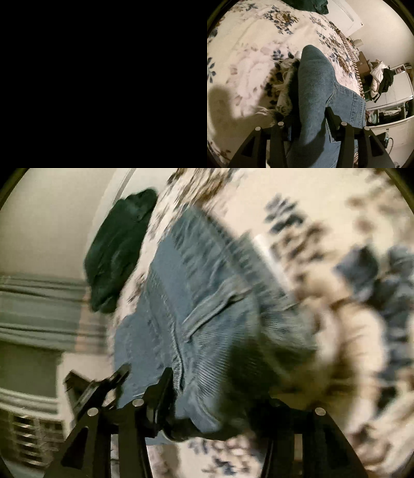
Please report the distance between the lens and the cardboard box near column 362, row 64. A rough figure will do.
around 148 cm

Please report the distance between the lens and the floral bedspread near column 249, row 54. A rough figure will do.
around 13 cm

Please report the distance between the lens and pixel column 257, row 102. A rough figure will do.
around 13 cm

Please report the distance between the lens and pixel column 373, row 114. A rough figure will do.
around 199 cm

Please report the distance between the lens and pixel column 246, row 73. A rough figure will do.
around 12 cm

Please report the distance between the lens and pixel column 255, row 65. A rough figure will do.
around 14 cm

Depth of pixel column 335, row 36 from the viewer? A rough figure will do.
around 65 cm

